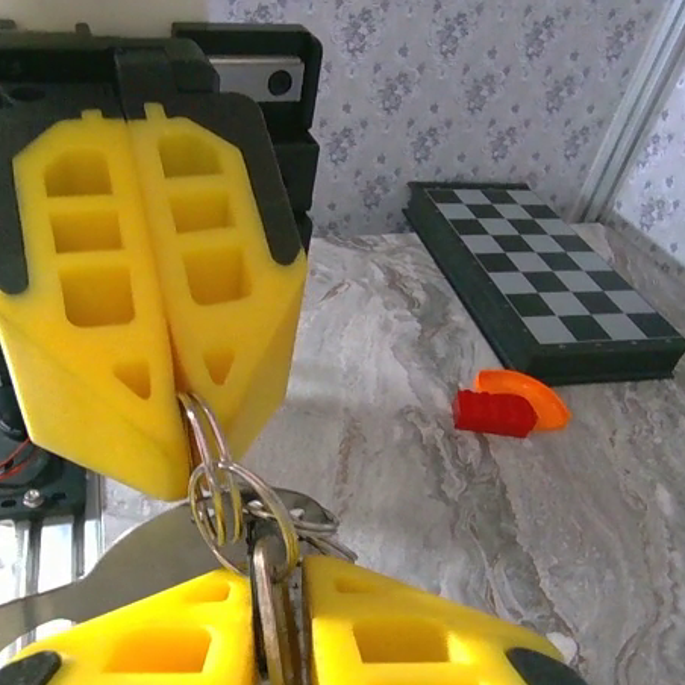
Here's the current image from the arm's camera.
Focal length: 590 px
Operator: Could you work out how far sideways the hand has to go to line up with the key near (x=270, y=629)? Give it in centimetres.
Robot: Left 0.2 cm
